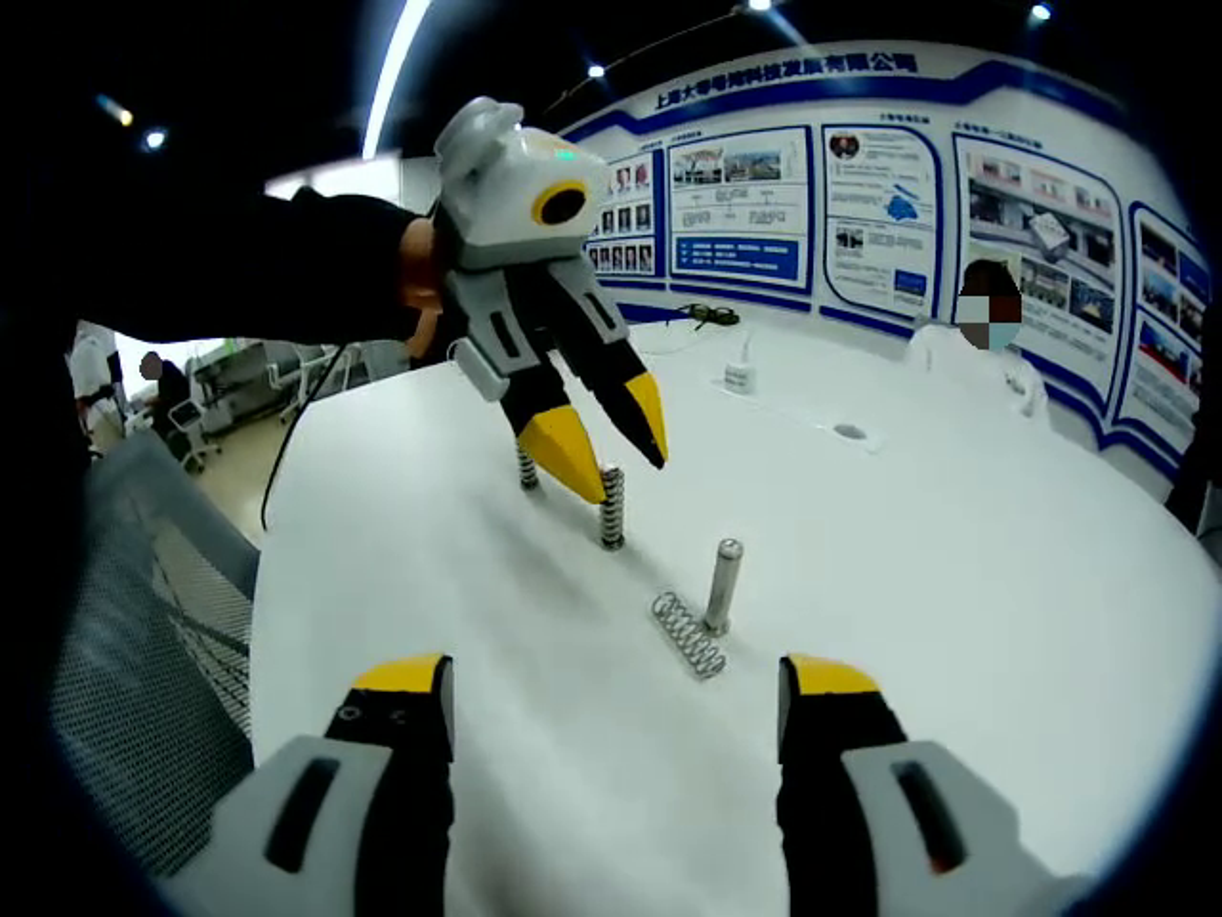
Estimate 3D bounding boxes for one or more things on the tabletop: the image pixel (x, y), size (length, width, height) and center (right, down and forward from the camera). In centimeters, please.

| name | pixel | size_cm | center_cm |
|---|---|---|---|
| metal pin | [730, 551] | [1.3, 0.7, 5.8] | [5.4, 6.6, 18.3] |

